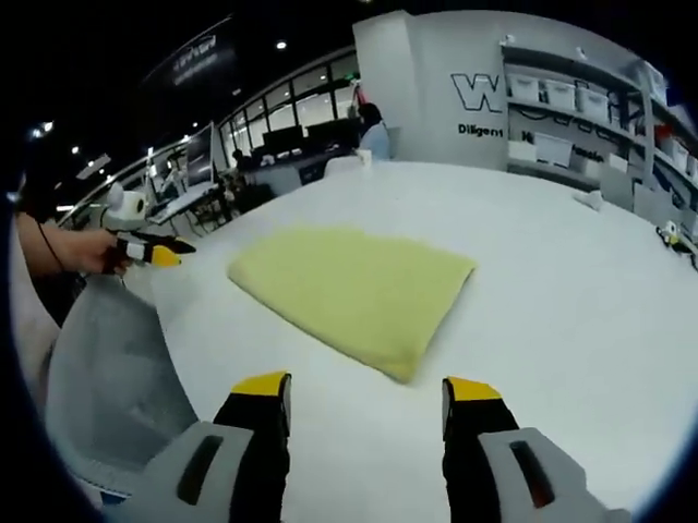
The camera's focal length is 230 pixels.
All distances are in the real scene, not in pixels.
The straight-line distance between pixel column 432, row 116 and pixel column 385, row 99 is twenty-three inches.
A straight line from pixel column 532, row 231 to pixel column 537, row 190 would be sixteen inches long.
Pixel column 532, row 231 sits fifteen inches from the camera.
